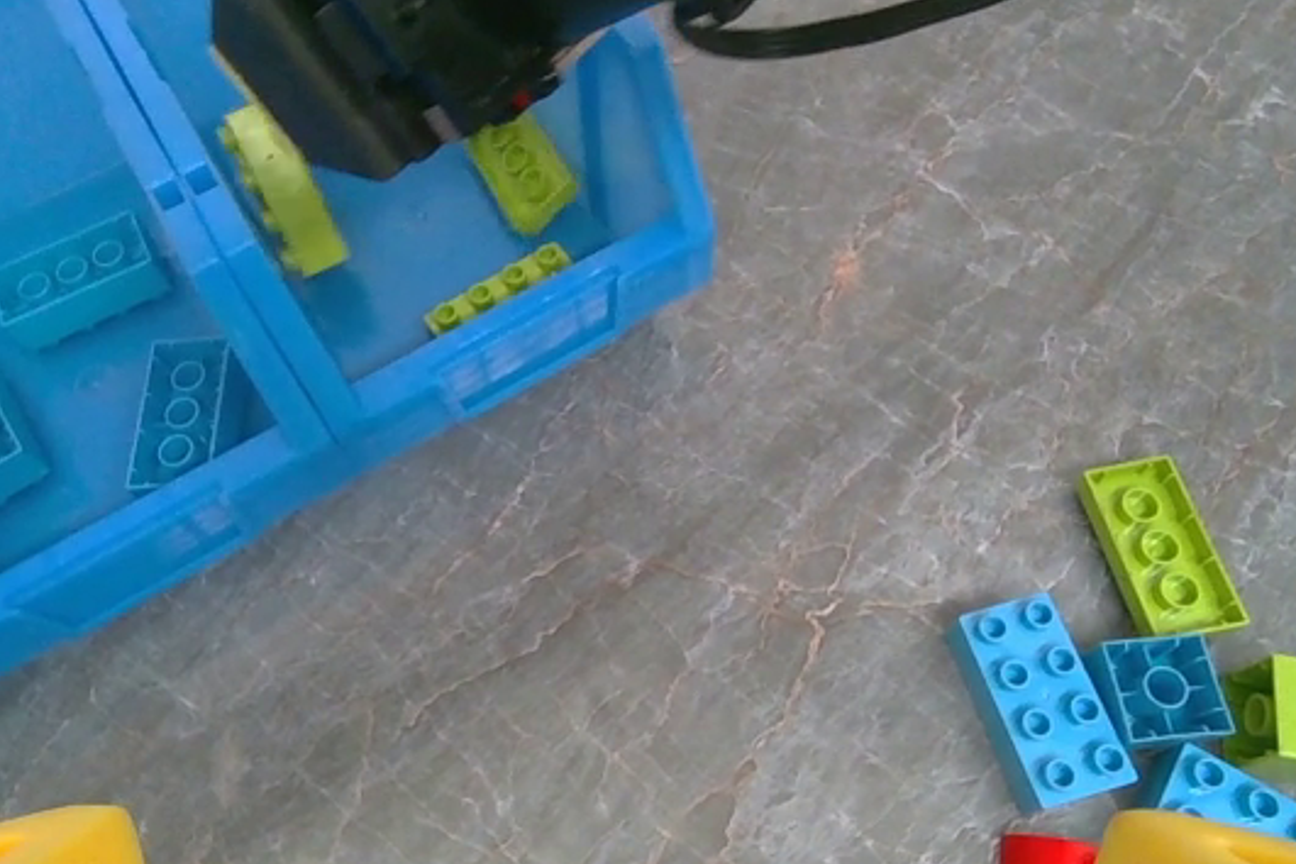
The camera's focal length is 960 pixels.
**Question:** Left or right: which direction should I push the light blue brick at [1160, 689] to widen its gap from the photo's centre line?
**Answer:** right

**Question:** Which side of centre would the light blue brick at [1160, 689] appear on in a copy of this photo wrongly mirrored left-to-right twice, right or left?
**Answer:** right

